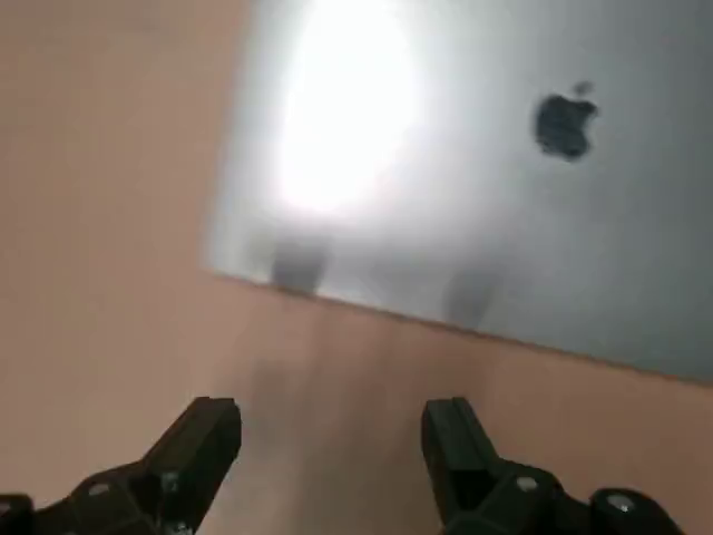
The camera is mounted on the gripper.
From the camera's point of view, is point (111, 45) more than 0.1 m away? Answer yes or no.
Yes.
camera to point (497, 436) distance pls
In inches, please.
Roughly 8.4 in.
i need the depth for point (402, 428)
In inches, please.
Roughly 8.5 in.
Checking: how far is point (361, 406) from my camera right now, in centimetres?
Roughly 21.4 cm.
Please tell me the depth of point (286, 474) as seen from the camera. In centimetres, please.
Roughly 21.8 cm.
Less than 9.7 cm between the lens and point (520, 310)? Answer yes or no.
No.
